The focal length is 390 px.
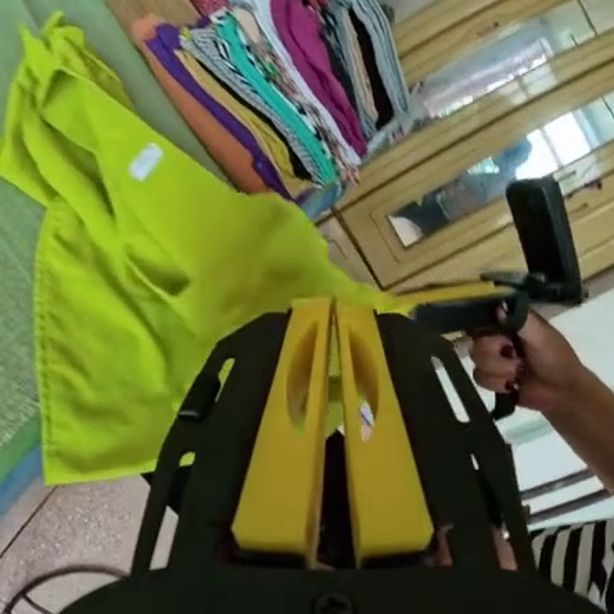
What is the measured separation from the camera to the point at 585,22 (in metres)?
1.001

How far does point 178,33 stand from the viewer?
2.011 ft

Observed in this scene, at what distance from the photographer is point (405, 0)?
1161 mm

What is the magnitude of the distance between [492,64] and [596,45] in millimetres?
441

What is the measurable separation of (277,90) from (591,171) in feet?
4.373

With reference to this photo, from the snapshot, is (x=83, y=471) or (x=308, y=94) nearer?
(x=83, y=471)

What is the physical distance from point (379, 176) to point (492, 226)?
519 millimetres

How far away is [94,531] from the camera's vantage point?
2.492 feet

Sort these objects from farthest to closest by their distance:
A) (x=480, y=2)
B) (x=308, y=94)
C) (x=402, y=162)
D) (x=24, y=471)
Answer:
1. (x=402, y=162)
2. (x=480, y=2)
3. (x=308, y=94)
4. (x=24, y=471)

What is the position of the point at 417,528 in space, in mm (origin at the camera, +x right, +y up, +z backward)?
(19, -39, -60)

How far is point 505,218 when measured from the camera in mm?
1446

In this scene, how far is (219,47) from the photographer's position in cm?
61.3

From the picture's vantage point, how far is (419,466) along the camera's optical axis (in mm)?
71

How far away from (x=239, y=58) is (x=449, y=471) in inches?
29.49

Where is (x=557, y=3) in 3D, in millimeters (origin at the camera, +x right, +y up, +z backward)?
(898, 1132, -986)

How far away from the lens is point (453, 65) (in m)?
1.258

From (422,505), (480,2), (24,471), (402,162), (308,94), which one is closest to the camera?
(422,505)

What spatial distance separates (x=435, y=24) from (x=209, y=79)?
1045 mm

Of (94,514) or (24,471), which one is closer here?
(24,471)

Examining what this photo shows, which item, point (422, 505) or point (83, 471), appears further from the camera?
point (83, 471)

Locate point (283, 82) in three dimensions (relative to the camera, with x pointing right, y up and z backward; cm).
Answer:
(-4.7, 40.0, -63.2)

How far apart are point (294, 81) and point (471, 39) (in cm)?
101.2

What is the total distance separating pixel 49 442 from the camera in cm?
28.1
